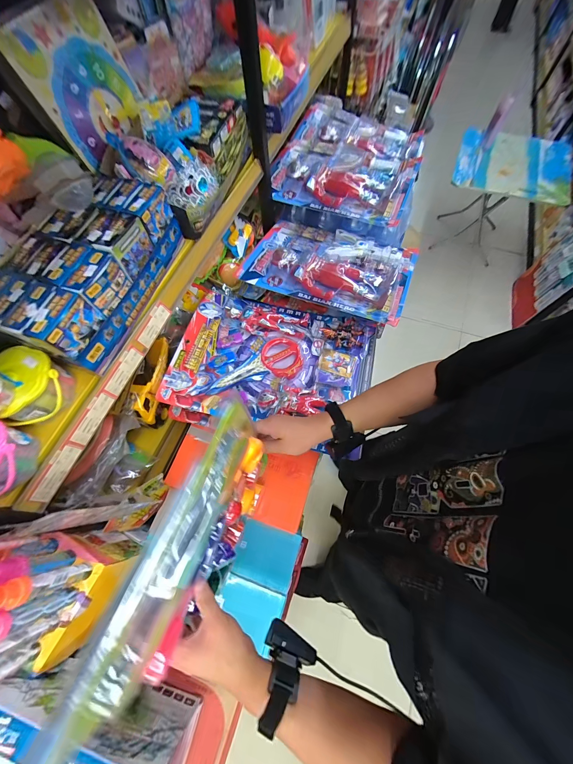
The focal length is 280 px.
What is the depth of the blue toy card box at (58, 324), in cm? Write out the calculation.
Edge pixels: (83, 298), (48, 344)
True size ≈ 8.4 cm
Size in pixels = √((83 − 48)² + (344 − 298)²) = 58 px
Depth = focal length × true size ÷ size in pixels = 280 × 8.4 ÷ 58 = 40.6 cm
